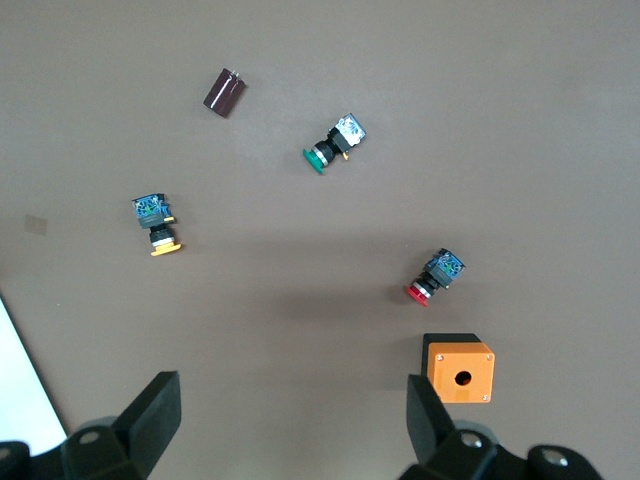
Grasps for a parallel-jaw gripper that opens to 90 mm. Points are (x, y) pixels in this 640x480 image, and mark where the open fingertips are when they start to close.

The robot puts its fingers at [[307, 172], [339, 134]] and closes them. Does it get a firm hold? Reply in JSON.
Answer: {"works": false, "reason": "finger_hits_object"}

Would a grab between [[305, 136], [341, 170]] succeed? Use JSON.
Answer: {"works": true}

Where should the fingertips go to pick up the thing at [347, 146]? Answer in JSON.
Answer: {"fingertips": [[320, 127], [350, 165]]}

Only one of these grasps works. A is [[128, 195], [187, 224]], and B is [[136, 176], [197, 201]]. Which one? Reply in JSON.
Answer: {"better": "A", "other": "slips"}

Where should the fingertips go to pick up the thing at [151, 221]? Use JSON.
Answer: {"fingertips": [[142, 230], [181, 215]]}

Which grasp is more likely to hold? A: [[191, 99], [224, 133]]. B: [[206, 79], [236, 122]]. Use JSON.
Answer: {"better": "B", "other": "slips"}

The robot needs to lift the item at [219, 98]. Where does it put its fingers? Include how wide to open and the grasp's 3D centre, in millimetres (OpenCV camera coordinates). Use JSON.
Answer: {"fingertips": [[209, 82], [243, 106]], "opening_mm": 50, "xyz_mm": [-122, -187, 490]}

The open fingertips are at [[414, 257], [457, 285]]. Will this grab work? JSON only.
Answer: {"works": true}

